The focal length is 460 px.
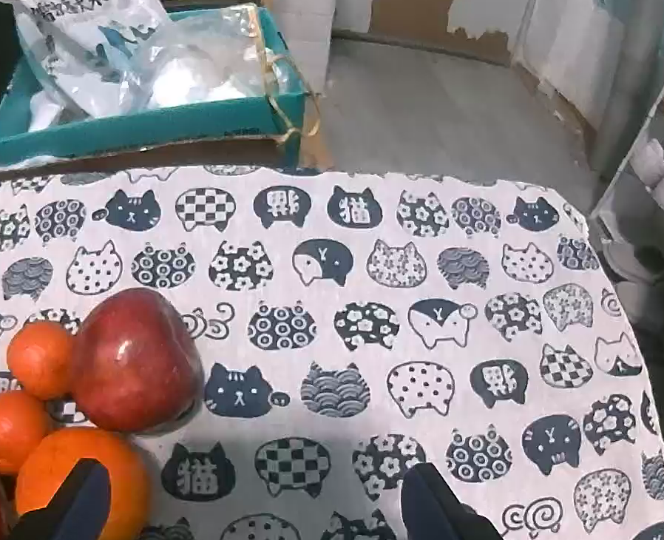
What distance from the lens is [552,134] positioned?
130.0 cm

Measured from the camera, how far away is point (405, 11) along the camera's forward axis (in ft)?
4.636

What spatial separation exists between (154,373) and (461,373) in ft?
0.590

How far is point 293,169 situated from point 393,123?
0.893 m

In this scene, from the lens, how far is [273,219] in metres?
0.307

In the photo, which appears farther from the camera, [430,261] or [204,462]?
[430,261]

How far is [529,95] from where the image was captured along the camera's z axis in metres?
1.459

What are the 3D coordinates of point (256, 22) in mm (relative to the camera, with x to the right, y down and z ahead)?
(-62, -245, 398)

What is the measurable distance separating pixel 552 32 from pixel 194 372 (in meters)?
1.720

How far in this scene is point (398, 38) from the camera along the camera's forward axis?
1.494 m

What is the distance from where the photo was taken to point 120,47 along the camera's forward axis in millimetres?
445

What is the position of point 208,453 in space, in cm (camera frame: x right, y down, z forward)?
(-6.4, 9.5, 21.8)

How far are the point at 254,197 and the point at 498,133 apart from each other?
1111 mm

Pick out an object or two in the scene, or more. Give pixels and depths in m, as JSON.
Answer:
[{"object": "teal box", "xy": [140, 124], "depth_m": 0.419}, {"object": "big orange", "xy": [129, 498], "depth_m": 0.158}]

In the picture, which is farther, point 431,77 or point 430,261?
point 431,77

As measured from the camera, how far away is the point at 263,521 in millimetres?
198

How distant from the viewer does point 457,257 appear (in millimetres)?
321

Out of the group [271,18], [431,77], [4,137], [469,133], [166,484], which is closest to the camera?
[166,484]
